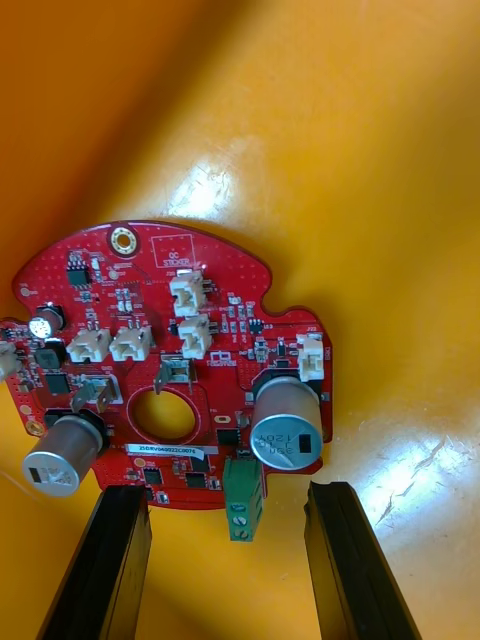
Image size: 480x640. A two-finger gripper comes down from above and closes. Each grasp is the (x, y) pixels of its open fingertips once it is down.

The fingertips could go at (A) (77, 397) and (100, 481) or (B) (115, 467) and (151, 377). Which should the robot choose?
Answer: A

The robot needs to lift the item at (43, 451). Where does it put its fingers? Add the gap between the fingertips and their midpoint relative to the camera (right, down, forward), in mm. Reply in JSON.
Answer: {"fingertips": [[14, 404], [131, 475]], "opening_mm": 39, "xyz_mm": [-45, 37, 112]}

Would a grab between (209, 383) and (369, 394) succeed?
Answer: Yes

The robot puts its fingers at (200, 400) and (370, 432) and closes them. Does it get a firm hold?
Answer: Yes

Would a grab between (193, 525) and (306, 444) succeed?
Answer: No

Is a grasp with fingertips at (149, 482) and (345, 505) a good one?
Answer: Yes

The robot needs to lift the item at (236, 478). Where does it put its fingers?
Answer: [[187, 484], [303, 494]]

